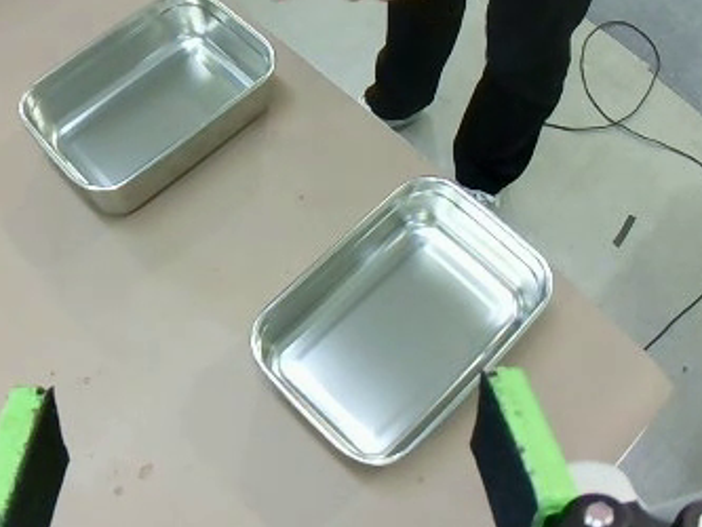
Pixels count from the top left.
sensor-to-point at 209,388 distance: 51 centimeters.
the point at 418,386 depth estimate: 52 centimeters.
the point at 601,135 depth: 169 centimeters.
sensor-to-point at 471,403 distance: 52 centimeters.
